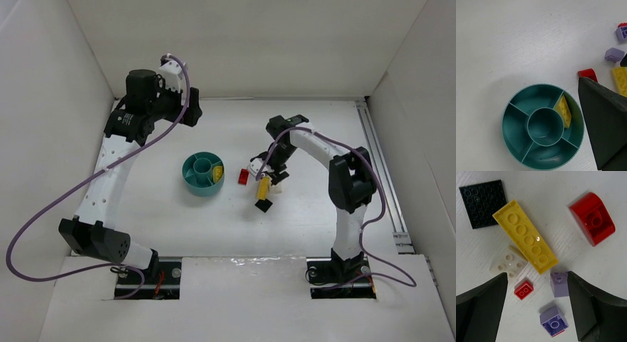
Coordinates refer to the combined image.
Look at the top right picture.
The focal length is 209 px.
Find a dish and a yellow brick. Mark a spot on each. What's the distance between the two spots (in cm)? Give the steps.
Dish: pixel (504, 128), depth ≈ 38.8 cm
Yellow brick: pixel (564, 109), depth ≈ 40.7 cm
Offset in the image plane ≈ 12.0 cm
Depth offset = 40.7 - 38.8 = 1.9 cm
Distance = √(offset in the image plane² + depth offset²) = √(12.0² + 1.9²) = 12.1 cm
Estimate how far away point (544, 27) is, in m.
0.511
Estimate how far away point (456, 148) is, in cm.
43.6
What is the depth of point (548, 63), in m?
0.492
